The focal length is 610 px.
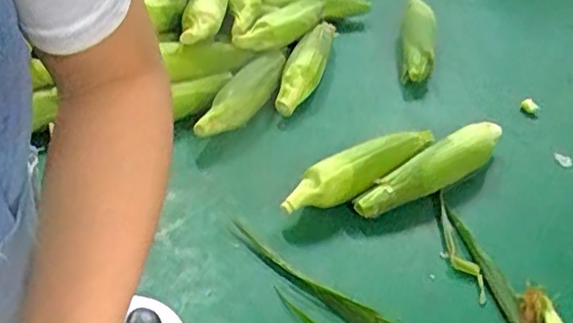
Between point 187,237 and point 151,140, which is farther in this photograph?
point 187,237

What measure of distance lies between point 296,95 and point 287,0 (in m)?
0.278

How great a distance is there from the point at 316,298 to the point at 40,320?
0.374 metres

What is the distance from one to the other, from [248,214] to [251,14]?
364mm

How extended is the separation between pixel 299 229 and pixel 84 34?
449mm

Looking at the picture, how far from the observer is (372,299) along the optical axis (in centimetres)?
64.1

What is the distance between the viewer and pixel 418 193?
0.735 meters

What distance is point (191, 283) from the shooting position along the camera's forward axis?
64.9 centimetres

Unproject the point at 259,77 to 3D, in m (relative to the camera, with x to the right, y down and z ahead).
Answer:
(-0.039, -0.125, 0.904)

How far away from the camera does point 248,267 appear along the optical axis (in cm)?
65.9

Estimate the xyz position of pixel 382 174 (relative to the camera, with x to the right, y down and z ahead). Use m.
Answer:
(0.117, 0.016, 0.745)

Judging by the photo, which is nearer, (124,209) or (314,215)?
(124,209)

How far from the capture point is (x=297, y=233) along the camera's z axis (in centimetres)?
70.8

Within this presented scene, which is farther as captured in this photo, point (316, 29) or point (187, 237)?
point (316, 29)

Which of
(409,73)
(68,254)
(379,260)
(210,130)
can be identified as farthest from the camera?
(409,73)

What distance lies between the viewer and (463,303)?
0.648m

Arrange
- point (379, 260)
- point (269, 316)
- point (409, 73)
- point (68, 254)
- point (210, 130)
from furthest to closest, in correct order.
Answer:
point (409, 73) > point (210, 130) > point (379, 260) > point (269, 316) > point (68, 254)

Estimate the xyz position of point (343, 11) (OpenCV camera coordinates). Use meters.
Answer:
(0.112, -0.293, 1.193)

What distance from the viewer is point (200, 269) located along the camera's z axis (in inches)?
25.95

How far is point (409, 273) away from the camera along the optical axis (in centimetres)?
68.0

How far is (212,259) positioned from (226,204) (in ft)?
0.280

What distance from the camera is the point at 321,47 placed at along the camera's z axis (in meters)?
0.980

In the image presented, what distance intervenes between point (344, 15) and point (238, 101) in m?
0.418
